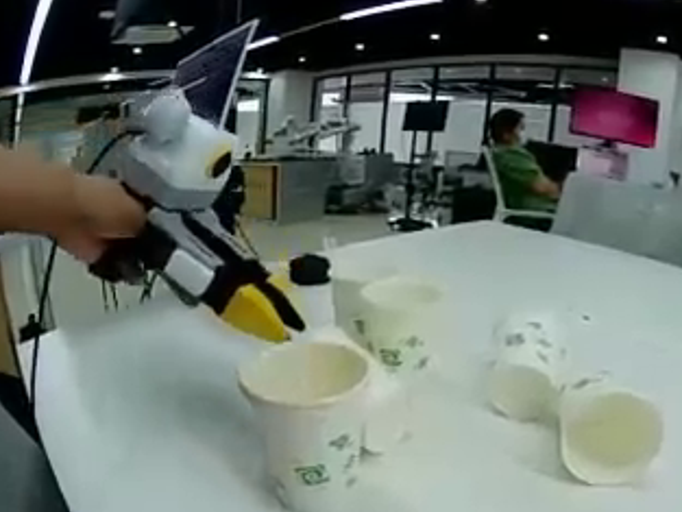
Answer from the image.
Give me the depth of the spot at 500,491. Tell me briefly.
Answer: The spot at 500,491 sits about 24.8cm away.
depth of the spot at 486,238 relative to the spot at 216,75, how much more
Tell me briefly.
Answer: 32.4cm more distance.
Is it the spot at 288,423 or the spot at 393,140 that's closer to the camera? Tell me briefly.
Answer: Closer: the spot at 288,423
